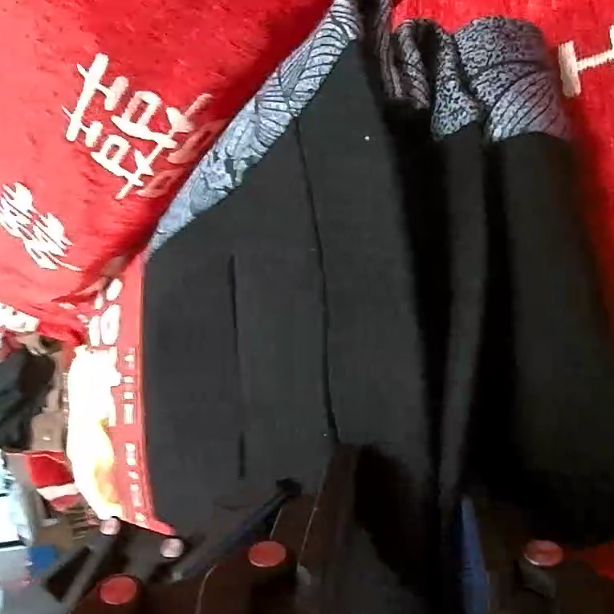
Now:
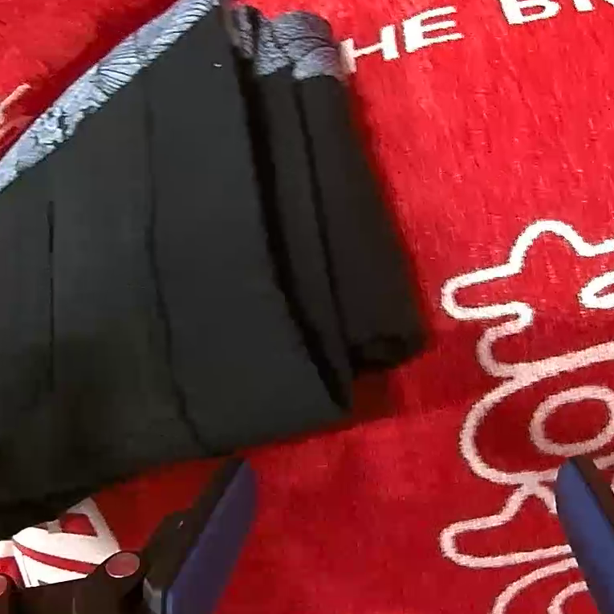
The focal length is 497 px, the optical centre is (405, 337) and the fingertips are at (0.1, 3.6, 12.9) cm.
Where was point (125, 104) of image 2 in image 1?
[285, 160]
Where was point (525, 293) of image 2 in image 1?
out of view
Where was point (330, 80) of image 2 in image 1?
[538, 138]
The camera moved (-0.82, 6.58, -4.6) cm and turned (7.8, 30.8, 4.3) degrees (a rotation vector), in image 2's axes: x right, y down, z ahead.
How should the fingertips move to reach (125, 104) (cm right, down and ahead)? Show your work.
In image 1: (285, 160)
Lens distortion: too large to triangulate
Depth ≈ 17.0 cm
Right of the camera ≈ -11.9 cm
Down from the camera ≈ -9.9 cm
Offset = (right, down, depth) - fingertips = (-11.9, -9.9, 17.0) - (0.1, 3.6, 12.9) = (-12.0, -13.5, 4.1) cm
Would closing now pinch that exact spot? no
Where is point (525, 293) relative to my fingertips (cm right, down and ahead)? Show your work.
In image 1: out of view, so can't triangulate
Depth ≈ 18.1 cm
Right of the camera = (x - centre x) * depth / focal length = (525 - 405) * 18.1 / 497 = 4.4 cm
Down from the camera = (y - centre y) * depth / focal length = (293 - 337) * 18.1 / 497 = -1.6 cm
Offset = (right, down, depth) - fingertips = (4.4, -1.6, 18.1) - (0.1, 3.6, 12.9) = (4.3, -5.2, 5.2) cm
Would closing now pinch that exact spot? no
